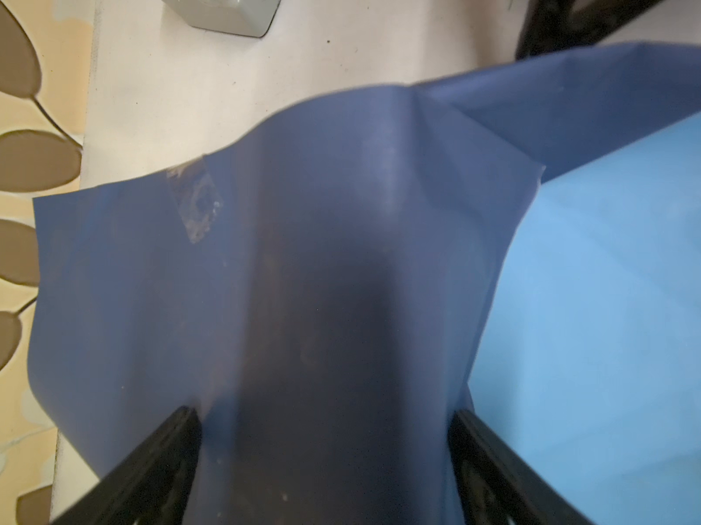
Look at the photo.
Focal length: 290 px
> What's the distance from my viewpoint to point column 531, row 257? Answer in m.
0.113m or so.
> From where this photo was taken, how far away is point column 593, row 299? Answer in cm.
Somewhere near 10.6cm.
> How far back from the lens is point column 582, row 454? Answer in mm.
It's 105mm away.
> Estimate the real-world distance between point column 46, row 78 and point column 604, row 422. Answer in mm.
Looks like 559mm.
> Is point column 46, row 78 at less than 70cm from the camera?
yes
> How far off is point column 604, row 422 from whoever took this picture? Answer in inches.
Around 4.1in.
